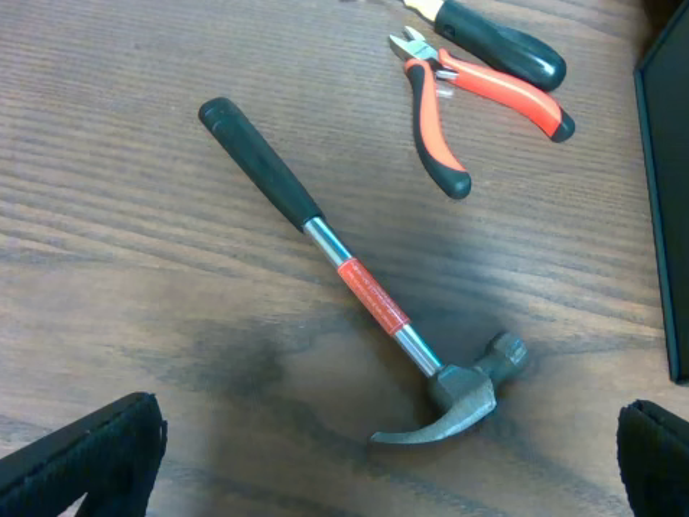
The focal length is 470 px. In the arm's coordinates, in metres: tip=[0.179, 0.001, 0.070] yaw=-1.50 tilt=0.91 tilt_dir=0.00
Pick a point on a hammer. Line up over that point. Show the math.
Hammer: at (462, 386)
Going straight down, the gripper lands at: (369, 450)
Gap right in the image ~ 0.032 m
Gap up in the image ~ 0.021 m
Image right, in the arm's axes = (cos(yaw), sin(yaw)) = (cos(-1.50), sin(-1.50)) = (0.071, -0.997)
Image up, in the arm's axes = (-sin(yaw), cos(yaw)) = (0.997, 0.071)
Move = gap right * image right + gap up * image up = 0.032 * (0.071, -0.997) + 0.021 * (0.997, 0.071) = (0.023, -0.030) m
Target = tip + move = (0.179, 0.001) + (0.023, -0.030) = (0.202, -0.029) m
Length of the move = sqrt(0.023**2 + (-0.030)**2) = 0.038 m
Lined up already (within 0.02 m)? 0.038 >= 0.02, so no
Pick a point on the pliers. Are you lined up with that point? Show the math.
Pliers: at (429, 62)
Going straight down, the gripper lands at: (369, 450)
Gap right in the image ~ 0.025 m
Gap up in the image ~ 0.186 m
Image right, in the arm's axes = (cos(yaw), sin(yaw)) = (cos(-1.50), sin(-1.50)) = (0.071, -0.997)
Image up, in the arm's axes = (-sin(yaw), cos(yaw)) = (0.997, 0.071)
Move = gap right * image right + gap up * image up = 0.025 * (0.071, -0.997) + 0.186 * (0.997, 0.071) = (0.187, -0.012) m
Target = tip + move = (0.179, 0.001) + (0.187, -0.012) = (0.366, -0.011) m
Length of the move = sqrt(0.187**2 + (-0.012)**2) = 0.187 m
Lined up (within 0.02 m)? 0.187 >= 0.02, so no
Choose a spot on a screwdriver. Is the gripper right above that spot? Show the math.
Screwdriver: at (507, 48)
Going straight down, the gripper lands at: (369, 450)
Gap right in the image ~ 0.066 m
Gap up in the image ~ 0.194 m
Image right, in the arm's axes = (cos(yaw), sin(yaw)) = (cos(-1.50), sin(-1.50)) = (0.071, -0.997)
Image up, in the arm's axes = (-sin(yaw), cos(yaw)) = (0.997, 0.071)
Move = gap right * image right + gap up * image up = 0.066 * (0.071, -0.997) + 0.194 * (0.997, 0.071) = (0.198, -0.052) m
Target = tip + move = (0.179, 0.001) + (0.198, -0.052) = (0.377, -0.051) m
Length of the move = sqrt(0.198**2 + (-0.052)**2) = 0.205 m
Lined up (within 0.02 m)? 0.205 >= 0.02, so no
